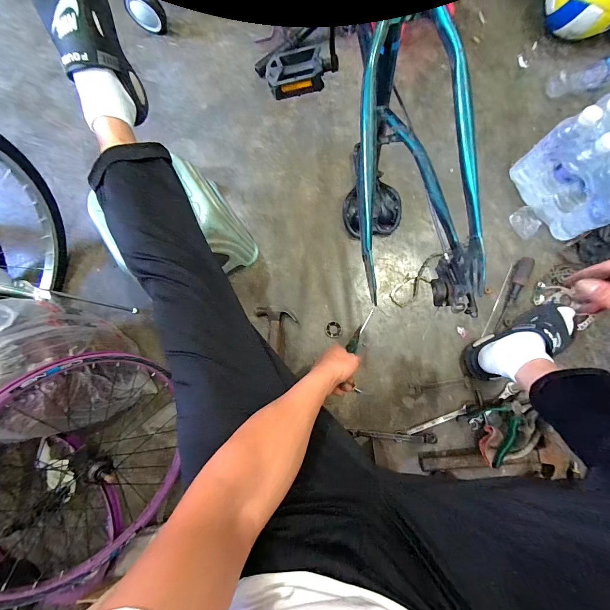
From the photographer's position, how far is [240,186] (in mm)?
829

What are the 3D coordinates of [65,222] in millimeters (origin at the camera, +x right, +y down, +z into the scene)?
(-651, -224, 822)

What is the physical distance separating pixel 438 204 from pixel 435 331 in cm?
41.7

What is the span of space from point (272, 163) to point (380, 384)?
66.8 centimetres

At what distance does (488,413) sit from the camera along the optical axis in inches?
28.92

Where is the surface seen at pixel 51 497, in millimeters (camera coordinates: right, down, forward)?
(-601, 458, 717)

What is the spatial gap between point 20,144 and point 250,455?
1.183 metres

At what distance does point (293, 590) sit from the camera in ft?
0.882

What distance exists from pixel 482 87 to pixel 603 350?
791mm

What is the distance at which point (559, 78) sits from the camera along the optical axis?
775 mm

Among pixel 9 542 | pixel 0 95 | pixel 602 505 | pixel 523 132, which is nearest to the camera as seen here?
pixel 602 505

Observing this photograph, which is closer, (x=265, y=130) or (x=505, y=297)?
(x=505, y=297)

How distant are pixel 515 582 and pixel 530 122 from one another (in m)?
1.009

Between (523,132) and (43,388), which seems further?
(523,132)

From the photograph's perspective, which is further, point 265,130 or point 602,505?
point 265,130

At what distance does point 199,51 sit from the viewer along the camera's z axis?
0.915 meters

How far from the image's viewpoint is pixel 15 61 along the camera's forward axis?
0.928 meters

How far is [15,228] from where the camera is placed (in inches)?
33.66

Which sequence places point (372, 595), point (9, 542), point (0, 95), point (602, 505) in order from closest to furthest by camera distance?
point (372, 595) → point (602, 505) → point (9, 542) → point (0, 95)

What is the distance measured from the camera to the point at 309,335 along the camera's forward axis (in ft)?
2.528

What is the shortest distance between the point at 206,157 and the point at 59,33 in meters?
0.376

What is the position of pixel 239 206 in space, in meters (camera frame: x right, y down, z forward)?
(-0.176, -0.265, 0.813)

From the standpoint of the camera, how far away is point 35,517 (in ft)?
2.267
